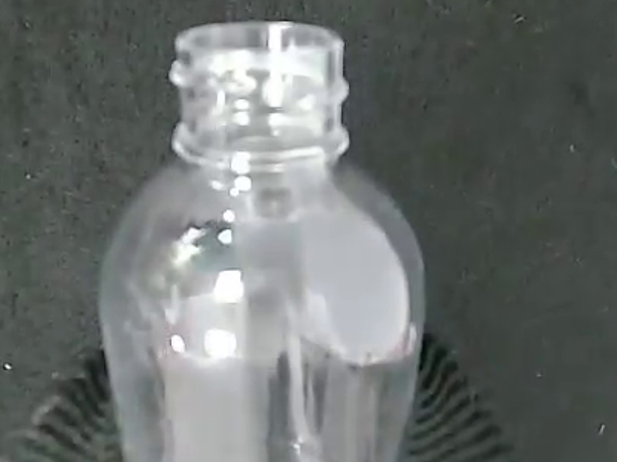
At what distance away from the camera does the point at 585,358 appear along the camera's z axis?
218mm

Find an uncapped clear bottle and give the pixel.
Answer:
[267, 341]

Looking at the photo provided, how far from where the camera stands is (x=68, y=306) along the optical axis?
0.189m

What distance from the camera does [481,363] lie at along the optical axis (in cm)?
21.3

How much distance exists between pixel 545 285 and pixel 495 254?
0.019 meters

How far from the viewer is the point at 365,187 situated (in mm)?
195

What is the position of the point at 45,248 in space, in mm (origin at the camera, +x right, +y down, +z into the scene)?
(-70, 5, 185)

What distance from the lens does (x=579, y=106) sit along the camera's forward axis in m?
0.203

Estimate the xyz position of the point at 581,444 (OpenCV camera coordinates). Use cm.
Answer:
(8.7, 6.8, 22.3)

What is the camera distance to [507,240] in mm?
207

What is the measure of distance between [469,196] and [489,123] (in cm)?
2.2

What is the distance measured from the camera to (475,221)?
8.03 inches

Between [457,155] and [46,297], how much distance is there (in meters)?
0.120

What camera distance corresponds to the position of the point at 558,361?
21.7 cm

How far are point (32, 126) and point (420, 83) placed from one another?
0.104 m
